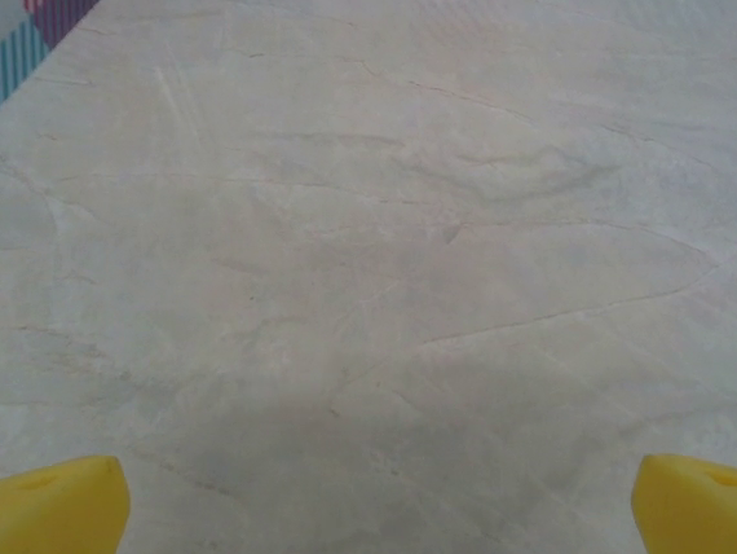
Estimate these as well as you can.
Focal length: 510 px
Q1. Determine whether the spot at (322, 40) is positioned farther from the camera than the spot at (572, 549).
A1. Yes

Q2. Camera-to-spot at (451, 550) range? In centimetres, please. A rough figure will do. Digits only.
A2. 14

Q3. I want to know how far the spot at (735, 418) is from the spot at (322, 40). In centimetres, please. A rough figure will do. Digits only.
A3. 28

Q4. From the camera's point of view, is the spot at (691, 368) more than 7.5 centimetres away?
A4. Yes

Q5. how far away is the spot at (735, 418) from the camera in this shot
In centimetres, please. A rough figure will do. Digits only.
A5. 16

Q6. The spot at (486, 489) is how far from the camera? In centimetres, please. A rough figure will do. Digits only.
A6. 15

